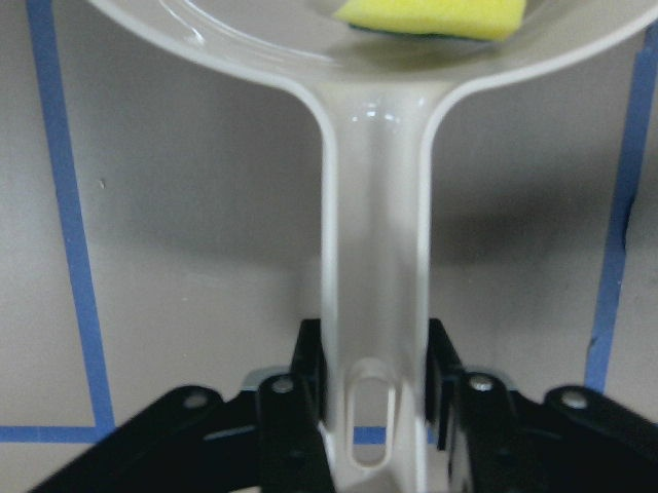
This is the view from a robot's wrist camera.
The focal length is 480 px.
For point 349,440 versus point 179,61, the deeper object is point 179,61.
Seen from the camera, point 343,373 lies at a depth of 148 mm.
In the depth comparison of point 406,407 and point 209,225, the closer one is point 406,407.
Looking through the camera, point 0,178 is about 201 mm away.
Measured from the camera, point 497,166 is 202 mm away.
